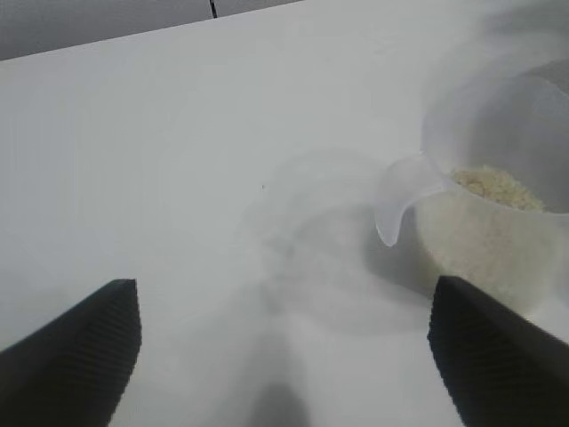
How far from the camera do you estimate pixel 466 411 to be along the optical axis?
10.5cm

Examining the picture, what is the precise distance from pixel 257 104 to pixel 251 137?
3.6 cm

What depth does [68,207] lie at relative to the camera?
0.277 m

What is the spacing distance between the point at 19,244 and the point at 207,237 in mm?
110

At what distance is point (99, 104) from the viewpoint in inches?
13.70

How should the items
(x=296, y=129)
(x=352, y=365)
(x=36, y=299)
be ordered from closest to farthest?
(x=352, y=365) < (x=36, y=299) < (x=296, y=129)

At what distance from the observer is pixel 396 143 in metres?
0.279

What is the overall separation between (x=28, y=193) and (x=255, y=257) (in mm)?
160

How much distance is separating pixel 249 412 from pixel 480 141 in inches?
7.62

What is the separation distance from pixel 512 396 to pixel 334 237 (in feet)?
0.505

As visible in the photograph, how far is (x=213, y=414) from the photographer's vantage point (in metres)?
0.187

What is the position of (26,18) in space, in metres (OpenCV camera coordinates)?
(-0.248, -0.173, 0.436)

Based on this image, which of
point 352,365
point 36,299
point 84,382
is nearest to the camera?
point 84,382

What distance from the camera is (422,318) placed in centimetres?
20.1

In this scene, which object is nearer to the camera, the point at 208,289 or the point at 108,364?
the point at 108,364

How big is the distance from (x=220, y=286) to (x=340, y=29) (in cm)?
25.3

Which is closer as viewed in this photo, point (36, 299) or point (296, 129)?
point (36, 299)

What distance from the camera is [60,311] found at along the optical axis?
0.228 m

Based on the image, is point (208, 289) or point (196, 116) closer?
point (208, 289)

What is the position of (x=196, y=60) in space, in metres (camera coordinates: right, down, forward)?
(-0.077, -0.115, 0.375)

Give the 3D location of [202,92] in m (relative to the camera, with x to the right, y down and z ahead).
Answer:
(-0.065, -0.081, 0.342)

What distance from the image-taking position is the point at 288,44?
37.6 centimetres

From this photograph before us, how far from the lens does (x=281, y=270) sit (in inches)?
8.95
